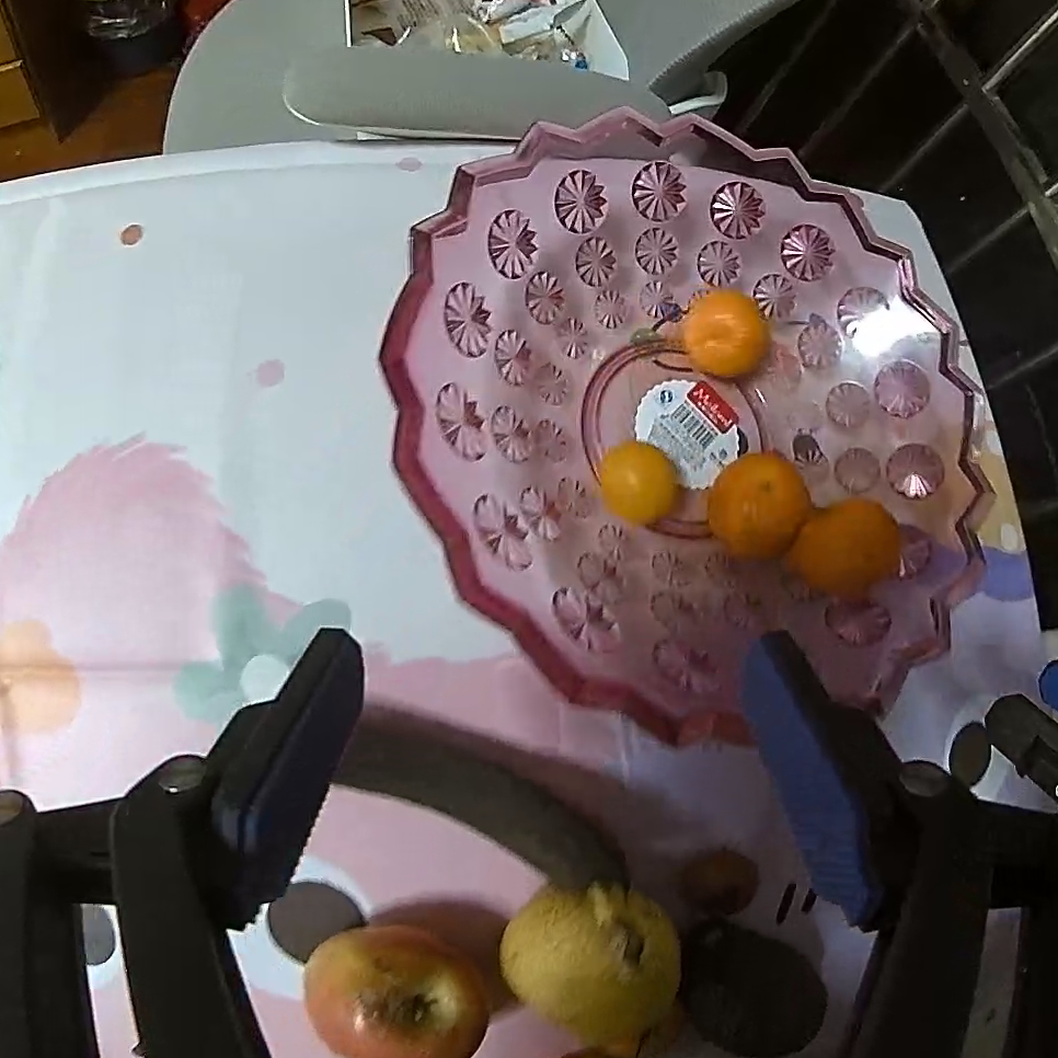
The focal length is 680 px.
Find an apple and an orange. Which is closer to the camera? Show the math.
Apple: pixel (393, 1000), depth ~ 17.1 cm
Orange: pixel (758, 501), depth ~ 27.4 cm
Comparison: 17.1 < 27.4
Answer: apple
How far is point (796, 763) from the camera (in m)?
0.09
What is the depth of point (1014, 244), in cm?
44.9
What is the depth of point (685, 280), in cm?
32.8
